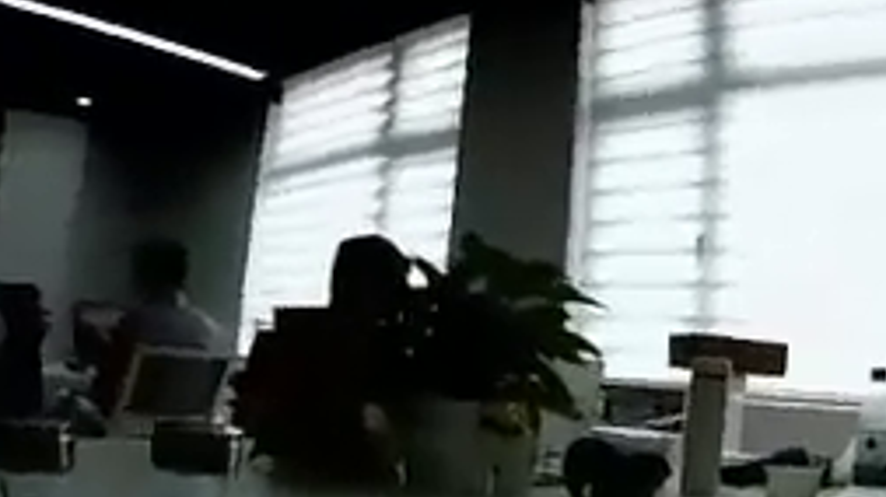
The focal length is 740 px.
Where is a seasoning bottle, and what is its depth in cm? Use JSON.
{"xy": [26, 456], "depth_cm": 32.0}
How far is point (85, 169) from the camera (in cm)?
471.3
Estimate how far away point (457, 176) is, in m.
3.268
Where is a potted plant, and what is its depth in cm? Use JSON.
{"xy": [495, 334], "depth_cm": 100.8}
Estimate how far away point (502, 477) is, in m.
0.979
